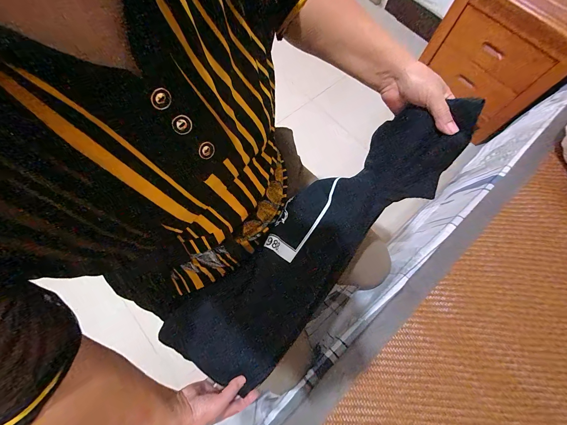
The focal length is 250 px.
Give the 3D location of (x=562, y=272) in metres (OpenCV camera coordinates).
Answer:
(0.573, 0.123, 0.515)

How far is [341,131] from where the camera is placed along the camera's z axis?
47.1 cm

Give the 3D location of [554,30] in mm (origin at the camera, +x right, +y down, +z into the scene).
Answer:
(942, -634, 870)

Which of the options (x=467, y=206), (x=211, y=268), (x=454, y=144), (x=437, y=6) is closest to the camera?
(x=454, y=144)

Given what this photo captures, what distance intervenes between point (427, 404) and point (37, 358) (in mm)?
550

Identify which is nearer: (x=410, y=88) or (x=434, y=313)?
(x=410, y=88)

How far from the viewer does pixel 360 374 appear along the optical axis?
1.464ft

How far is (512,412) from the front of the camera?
1.411 ft

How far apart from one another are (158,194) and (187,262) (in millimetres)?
200

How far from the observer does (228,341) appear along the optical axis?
435 mm

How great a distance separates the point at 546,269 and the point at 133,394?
0.76 metres

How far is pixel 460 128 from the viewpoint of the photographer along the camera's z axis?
0.33 m

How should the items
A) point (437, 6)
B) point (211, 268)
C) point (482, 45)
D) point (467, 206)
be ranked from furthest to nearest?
point (437, 6), point (482, 45), point (467, 206), point (211, 268)

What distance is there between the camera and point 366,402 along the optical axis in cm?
43.2

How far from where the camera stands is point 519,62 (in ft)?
3.27

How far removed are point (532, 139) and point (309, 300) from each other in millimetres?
705

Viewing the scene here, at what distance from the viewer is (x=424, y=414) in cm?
42.8

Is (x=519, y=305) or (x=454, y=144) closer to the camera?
(x=454, y=144)

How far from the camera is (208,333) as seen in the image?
1.406 ft

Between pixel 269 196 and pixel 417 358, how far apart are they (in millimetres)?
398

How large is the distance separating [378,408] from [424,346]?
0.14 meters

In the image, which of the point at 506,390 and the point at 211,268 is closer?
the point at 211,268

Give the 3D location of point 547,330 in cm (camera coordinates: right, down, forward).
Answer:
(50.7, 22.6, 48.1)
